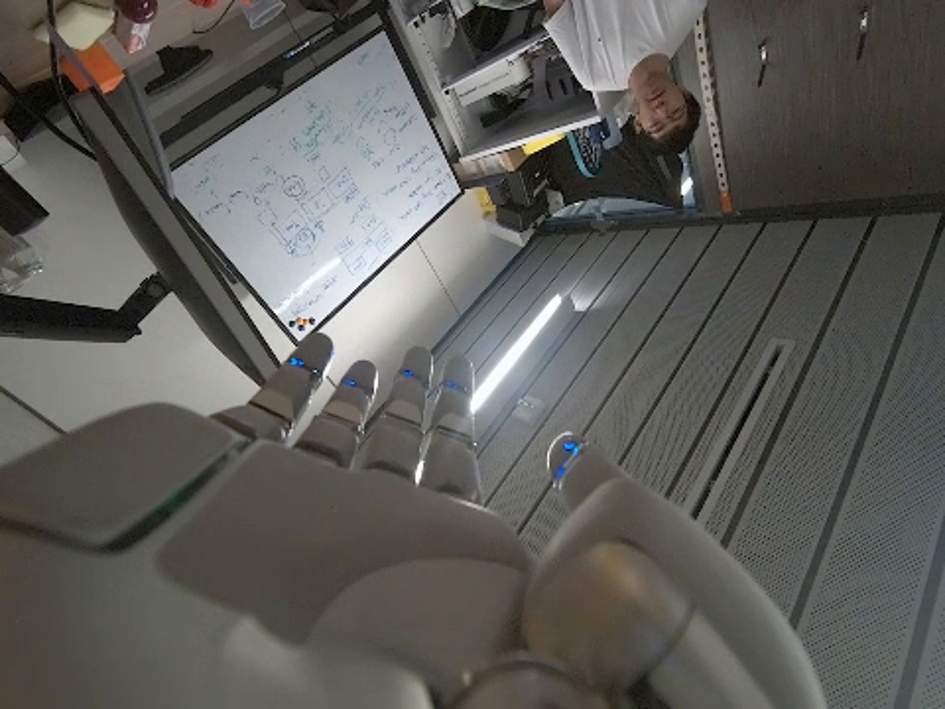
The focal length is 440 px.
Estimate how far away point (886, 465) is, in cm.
115.4
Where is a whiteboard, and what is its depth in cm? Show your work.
Location: (319, 186)
Edge pixels: (229, 259), (427, 124)
Size in pixels = sqrt((427 - 229)^2 + (259 - 124)^2) = 240 px
Actual size ≈ 106.5 cm
Depth = focal length * actual size / size in pixels = 440 * 106.5 / 240 = 195.2 cm
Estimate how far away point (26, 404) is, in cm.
162.4
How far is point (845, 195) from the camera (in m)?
1.73
